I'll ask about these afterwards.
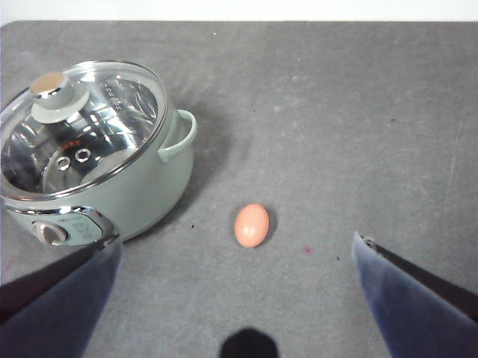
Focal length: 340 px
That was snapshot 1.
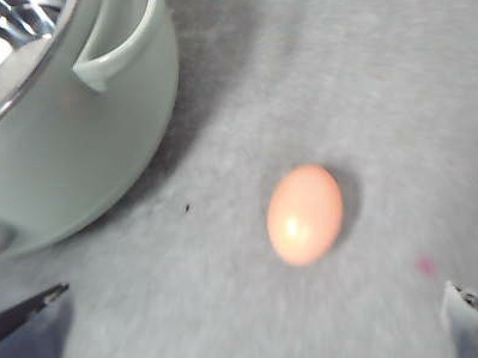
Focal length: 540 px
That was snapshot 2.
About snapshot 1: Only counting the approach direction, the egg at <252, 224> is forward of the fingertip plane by 0.257 metres.
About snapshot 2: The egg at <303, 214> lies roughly 0.181 metres from the fingertips.
